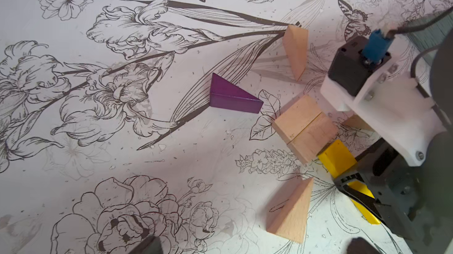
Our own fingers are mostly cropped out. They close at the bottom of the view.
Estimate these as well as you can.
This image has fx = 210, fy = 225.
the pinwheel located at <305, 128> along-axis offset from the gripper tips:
6.1 inches
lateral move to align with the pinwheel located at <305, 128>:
right 2.2 inches
